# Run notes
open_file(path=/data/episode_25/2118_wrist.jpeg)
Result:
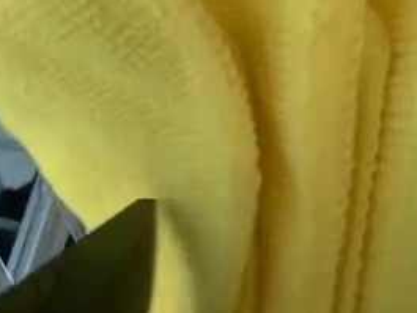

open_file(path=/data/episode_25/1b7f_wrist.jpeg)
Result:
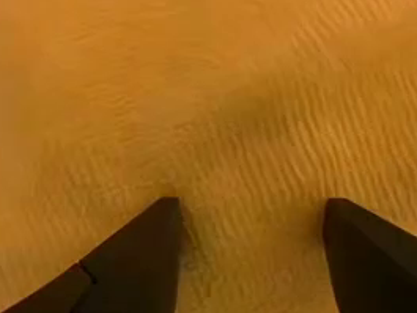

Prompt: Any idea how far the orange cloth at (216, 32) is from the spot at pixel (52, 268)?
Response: 60 millimetres.

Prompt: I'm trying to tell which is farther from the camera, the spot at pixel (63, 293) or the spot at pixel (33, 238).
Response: The spot at pixel (33, 238).

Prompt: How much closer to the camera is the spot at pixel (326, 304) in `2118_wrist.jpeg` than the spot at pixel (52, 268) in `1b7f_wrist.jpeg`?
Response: 20 millimetres.

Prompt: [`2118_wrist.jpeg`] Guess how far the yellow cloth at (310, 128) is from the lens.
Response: 83 millimetres.

